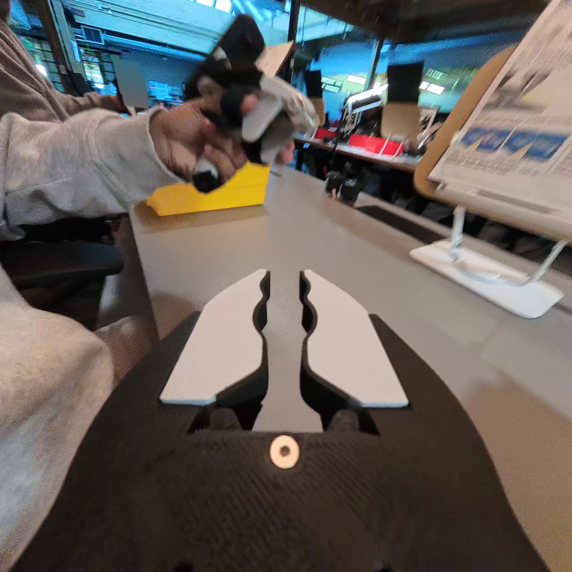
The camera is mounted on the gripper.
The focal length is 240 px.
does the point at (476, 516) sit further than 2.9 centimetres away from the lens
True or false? True
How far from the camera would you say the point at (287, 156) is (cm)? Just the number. 25.8
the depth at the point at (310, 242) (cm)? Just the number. 49.9
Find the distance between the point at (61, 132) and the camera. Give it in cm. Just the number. 27.0
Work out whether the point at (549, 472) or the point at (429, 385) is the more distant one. point at (549, 472)
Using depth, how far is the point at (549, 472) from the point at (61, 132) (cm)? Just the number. 57.6
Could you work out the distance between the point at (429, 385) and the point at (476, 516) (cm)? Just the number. 3.0
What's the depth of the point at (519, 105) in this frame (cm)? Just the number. 35.3
